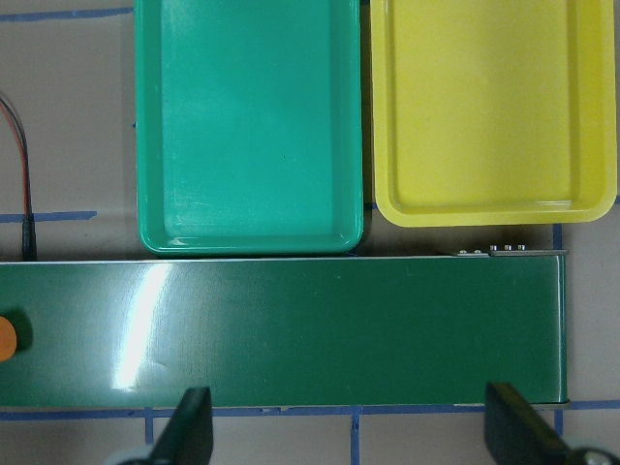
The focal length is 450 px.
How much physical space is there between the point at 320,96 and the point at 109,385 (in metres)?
0.39

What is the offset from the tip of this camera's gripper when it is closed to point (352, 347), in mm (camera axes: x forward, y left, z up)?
(297, -29, -59)

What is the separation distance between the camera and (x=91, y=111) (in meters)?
0.53

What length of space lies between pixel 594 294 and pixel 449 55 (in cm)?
32.1

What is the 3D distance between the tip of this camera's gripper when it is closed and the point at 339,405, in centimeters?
31.9

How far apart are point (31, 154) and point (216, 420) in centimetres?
38.4

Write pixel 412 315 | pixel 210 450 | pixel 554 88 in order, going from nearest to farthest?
pixel 210 450 → pixel 412 315 → pixel 554 88

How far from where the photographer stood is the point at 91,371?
46.3 centimetres

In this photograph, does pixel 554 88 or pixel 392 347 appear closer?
pixel 392 347

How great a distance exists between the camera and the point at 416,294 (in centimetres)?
45.5

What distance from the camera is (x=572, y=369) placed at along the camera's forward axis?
0.52m

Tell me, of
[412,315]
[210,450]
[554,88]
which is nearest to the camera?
[210,450]

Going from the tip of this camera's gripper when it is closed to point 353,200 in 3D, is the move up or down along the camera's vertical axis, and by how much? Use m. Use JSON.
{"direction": "up", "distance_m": 0.094}

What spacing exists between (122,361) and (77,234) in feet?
0.56

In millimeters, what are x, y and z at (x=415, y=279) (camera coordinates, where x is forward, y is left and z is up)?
(455, -104, -47)

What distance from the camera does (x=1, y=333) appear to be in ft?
1.48

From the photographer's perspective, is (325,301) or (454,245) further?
(454,245)

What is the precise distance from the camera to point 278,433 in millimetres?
529

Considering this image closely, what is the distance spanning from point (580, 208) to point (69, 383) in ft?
1.89

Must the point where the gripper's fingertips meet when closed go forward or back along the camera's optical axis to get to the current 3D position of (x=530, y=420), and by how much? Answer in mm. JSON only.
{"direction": "back", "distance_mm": 42}

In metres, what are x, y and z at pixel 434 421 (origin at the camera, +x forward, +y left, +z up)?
(0.524, -0.142, -0.220)

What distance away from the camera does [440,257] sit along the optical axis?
45.4 cm

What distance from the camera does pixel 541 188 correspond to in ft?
1.70

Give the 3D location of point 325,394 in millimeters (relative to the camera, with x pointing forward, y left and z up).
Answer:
(458, -13, -165)

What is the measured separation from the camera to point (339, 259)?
0.46 m

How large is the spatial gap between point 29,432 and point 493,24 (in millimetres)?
728

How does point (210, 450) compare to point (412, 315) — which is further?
point (412, 315)
